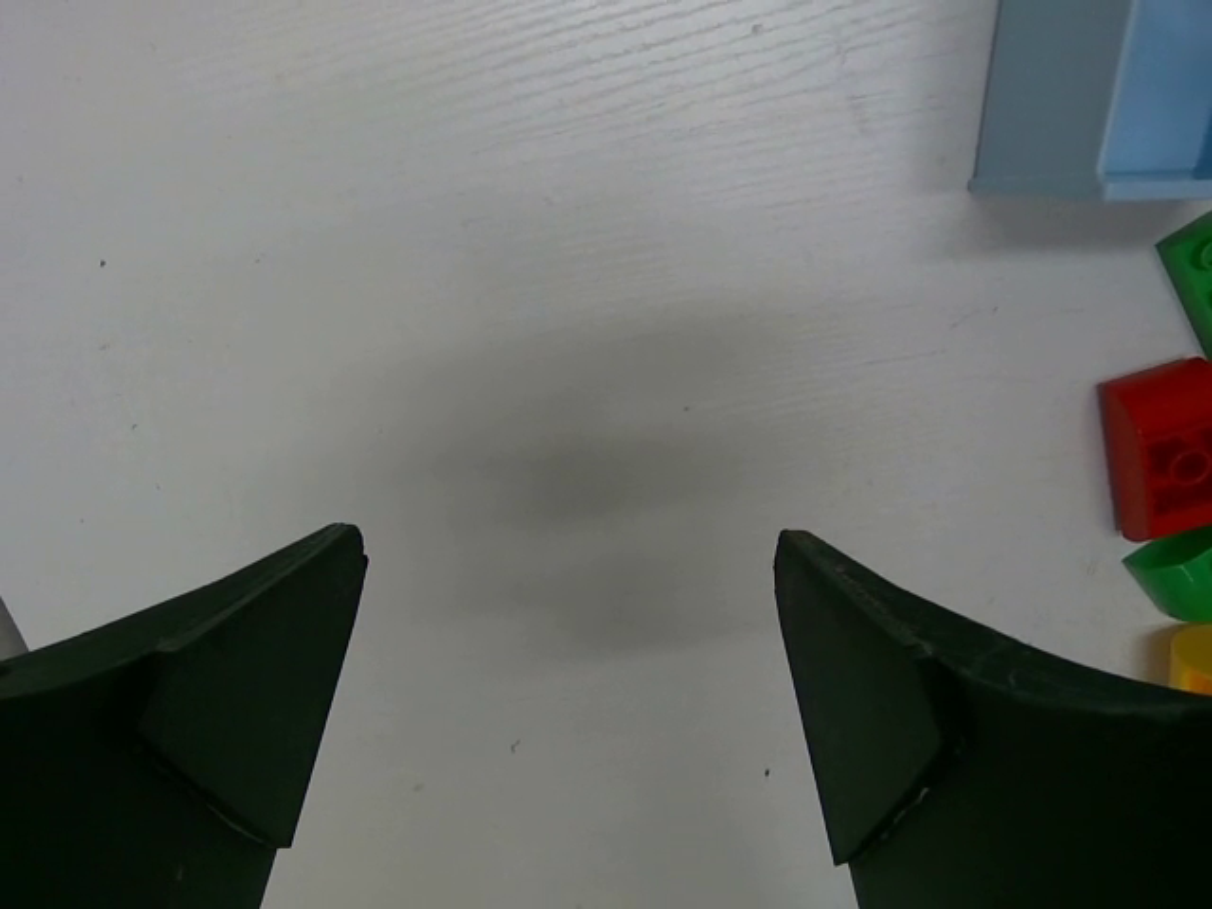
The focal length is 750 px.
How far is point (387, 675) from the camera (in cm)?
32.2
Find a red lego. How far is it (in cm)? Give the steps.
Position in the image: (1156, 408)
Endpoints: (1154, 368), (1172, 532)
Apparent size = √((1172 - 1154)² + (532 - 368)²) = 165 px
Physical size ≈ 5.8 cm
Depth = focal length · physical size / apparent size = 750 · 5.8 / 165 = 26.4 cm
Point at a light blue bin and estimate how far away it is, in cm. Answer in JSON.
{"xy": [1101, 84], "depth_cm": 17.3}
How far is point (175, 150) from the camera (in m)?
0.25
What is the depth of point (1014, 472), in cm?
27.6
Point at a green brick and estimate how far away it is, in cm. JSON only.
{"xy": [1184, 250], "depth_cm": 23.8}
